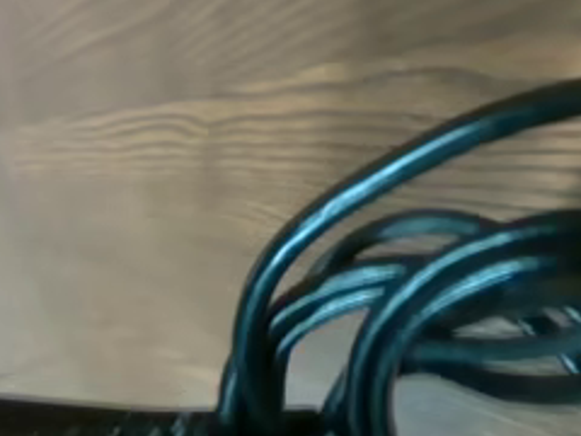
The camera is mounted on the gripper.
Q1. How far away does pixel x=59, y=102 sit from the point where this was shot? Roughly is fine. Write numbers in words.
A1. twenty-three inches

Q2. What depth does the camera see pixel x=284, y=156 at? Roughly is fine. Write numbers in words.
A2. thirteen inches

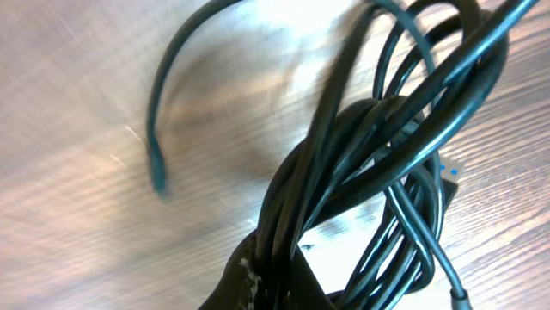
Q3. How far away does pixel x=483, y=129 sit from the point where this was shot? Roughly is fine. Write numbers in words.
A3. seven inches

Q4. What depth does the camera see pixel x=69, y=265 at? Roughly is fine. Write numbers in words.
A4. seven inches

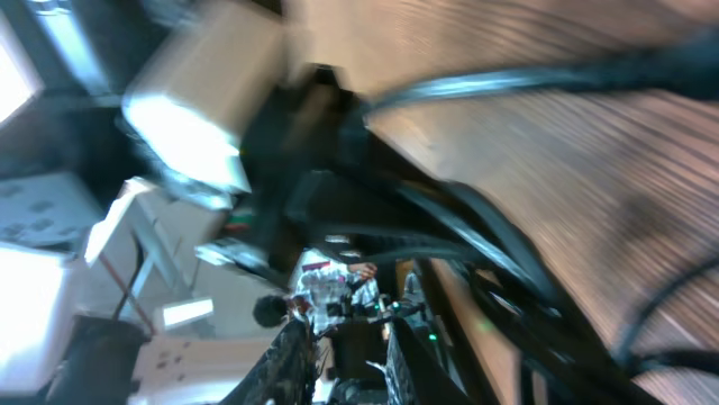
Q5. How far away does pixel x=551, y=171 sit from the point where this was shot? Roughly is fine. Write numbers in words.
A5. seven inches

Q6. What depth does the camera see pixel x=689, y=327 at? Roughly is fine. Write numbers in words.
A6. five inches

